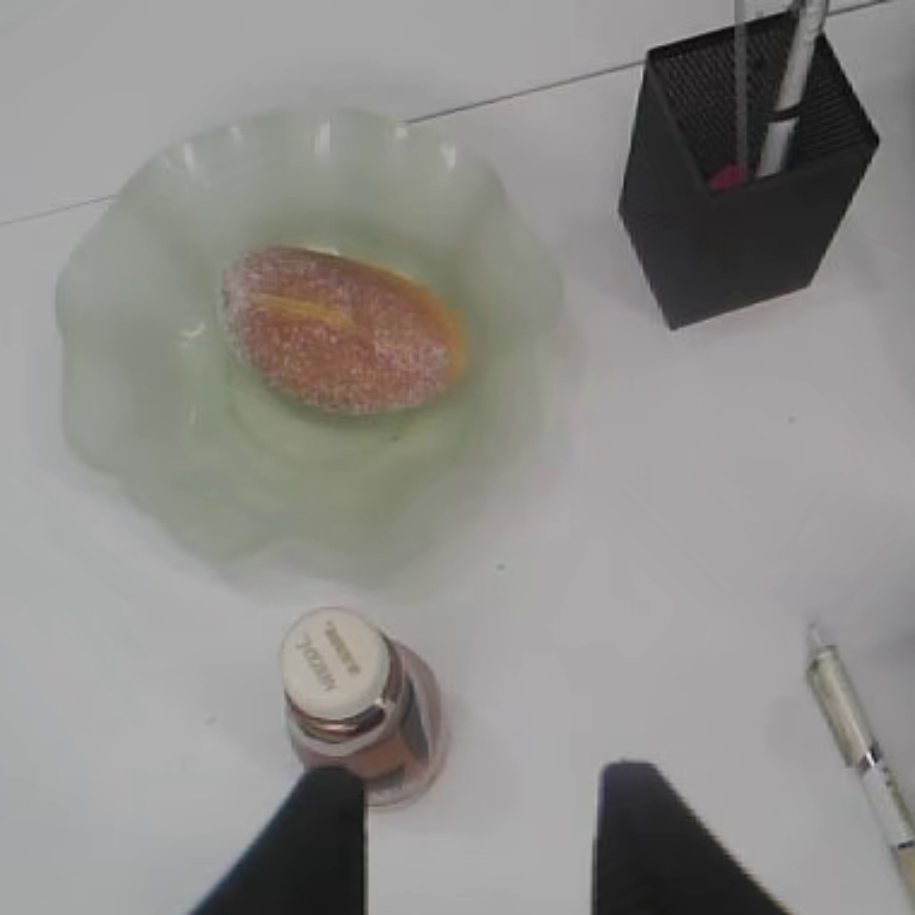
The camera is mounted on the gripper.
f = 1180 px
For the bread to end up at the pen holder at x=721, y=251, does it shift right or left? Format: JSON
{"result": "right"}
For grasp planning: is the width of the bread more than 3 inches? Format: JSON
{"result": false}
